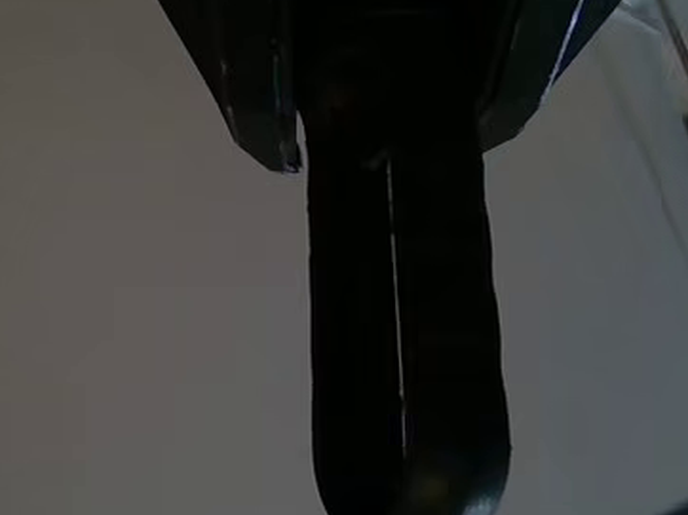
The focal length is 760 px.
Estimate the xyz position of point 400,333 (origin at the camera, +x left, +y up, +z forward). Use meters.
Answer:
(-0.005, -0.007, 0.072)

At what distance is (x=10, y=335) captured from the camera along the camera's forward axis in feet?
1.345

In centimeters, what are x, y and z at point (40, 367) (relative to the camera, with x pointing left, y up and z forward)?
(17.1, -6.3, 41.6)

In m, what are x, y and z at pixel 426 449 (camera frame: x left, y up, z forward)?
(-0.008, -0.018, 0.070)

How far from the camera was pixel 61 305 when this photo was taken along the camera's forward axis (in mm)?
438

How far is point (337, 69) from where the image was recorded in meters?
0.078

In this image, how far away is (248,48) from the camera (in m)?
0.072

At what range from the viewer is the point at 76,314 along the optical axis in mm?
443

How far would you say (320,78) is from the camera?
7.8 cm

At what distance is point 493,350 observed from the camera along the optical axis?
0.242 feet

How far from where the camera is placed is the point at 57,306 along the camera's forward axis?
43.6 cm

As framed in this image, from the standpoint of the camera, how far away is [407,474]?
0.069 metres
